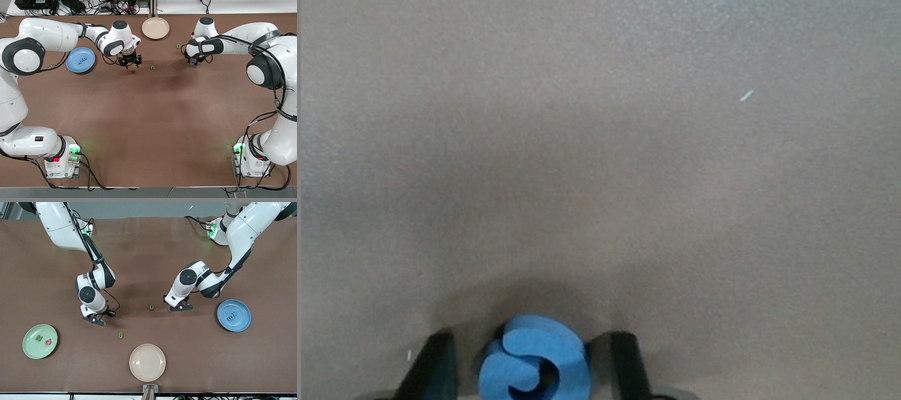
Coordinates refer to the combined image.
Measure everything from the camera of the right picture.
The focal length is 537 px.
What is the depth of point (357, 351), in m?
0.15
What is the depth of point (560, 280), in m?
0.15
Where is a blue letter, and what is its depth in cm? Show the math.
Location: (534, 374)
Opposite edges: (485, 354), (589, 397)
Span in pixels = sqrt((589 - 485)^2 + (397 - 354)^2) = 113 px
Real span ≈ 3.1 cm
Distance from the camera = focal length * real span / span in pixels = 537 * 3.1 / 113 = 14.7 cm
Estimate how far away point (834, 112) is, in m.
0.14
